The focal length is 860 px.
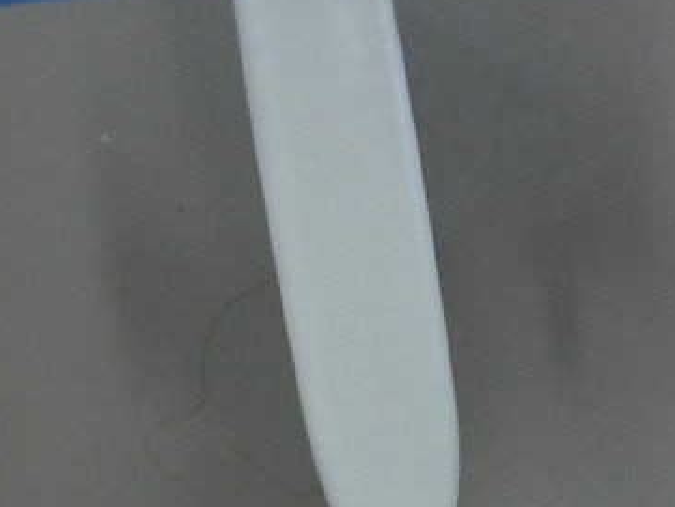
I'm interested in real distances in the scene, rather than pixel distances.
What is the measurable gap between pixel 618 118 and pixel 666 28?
0.030 metres

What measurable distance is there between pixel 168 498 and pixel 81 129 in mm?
116

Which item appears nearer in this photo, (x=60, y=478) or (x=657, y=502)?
(x=657, y=502)

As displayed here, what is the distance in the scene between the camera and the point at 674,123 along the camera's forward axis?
25.5 centimetres

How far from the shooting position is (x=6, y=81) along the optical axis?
0.276 meters

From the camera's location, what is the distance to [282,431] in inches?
10.46

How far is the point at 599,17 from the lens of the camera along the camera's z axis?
10.13 inches

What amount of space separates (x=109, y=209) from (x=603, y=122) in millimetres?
152

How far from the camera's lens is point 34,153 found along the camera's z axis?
10.83 inches

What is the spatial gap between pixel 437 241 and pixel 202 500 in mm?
108

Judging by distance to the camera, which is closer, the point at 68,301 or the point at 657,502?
the point at 657,502

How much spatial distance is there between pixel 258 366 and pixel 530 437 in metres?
0.087

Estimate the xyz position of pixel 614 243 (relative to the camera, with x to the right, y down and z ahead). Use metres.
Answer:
(0.084, -0.003, 0.256)

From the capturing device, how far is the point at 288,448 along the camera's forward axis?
0.265 metres

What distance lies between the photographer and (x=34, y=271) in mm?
275

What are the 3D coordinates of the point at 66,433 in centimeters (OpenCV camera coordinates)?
(-8.3, 5.6, 27.3)

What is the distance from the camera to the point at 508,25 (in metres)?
0.260

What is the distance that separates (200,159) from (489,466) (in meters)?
0.129

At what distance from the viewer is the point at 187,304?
27.0 centimetres

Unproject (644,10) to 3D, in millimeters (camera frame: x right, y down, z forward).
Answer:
(91, -73, 256)
